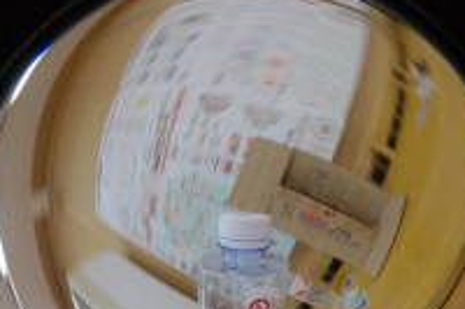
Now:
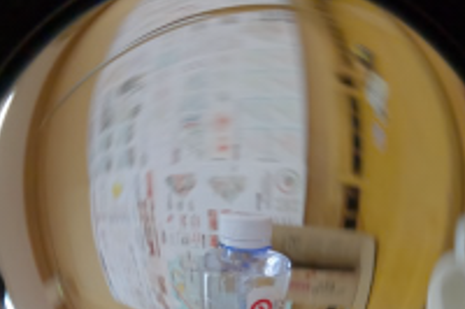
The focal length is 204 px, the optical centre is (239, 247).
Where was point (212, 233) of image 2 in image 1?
[228, 157]
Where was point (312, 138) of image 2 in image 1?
[356, 104]
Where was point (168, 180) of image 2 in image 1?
[201, 98]
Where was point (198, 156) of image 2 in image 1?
[241, 83]
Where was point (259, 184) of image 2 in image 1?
[294, 123]
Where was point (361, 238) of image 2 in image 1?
[386, 197]
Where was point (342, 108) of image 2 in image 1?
[389, 93]
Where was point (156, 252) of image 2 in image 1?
[160, 168]
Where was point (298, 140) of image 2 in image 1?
[344, 100]
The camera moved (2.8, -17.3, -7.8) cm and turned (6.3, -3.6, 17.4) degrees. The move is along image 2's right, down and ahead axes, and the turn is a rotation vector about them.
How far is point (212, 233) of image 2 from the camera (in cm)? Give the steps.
In image 1: (228, 157)
Lens distortion: too large to triangulate
Depth ≈ 80.2 cm
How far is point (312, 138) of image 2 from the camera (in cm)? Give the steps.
In image 1: (356, 104)
Lens distortion: too large to triangulate
Depth ≈ 57.8 cm
